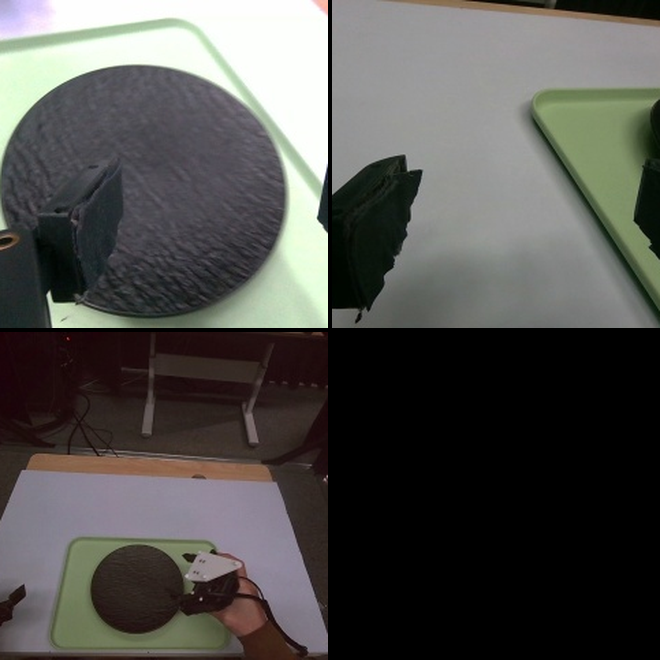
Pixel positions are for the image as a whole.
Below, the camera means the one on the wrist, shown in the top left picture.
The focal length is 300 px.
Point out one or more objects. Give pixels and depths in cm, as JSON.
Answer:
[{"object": "disc", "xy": [142, 170], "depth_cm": 23.3}]

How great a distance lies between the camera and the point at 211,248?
0.673 feet

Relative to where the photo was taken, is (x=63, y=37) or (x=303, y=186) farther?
(x=63, y=37)

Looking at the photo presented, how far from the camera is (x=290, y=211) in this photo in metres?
0.243

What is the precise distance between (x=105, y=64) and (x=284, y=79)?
0.201 m

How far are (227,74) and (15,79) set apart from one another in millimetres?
205

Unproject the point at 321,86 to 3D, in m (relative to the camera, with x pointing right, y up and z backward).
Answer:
(0.190, 0.093, -0.339)

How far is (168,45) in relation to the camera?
0.331 meters

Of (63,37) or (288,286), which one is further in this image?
(63,37)

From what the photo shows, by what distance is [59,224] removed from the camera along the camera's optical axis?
0.070m

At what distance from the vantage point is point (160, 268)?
197 millimetres

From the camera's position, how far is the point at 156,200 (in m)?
0.222

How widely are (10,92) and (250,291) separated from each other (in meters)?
0.255

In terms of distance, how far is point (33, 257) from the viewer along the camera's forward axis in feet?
0.209

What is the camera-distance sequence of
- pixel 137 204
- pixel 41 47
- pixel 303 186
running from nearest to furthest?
pixel 137 204, pixel 303 186, pixel 41 47

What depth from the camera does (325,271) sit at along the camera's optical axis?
21.9cm

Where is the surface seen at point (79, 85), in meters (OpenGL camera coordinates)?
(-0.069, 0.066, -0.256)

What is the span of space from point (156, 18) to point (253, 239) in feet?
0.939
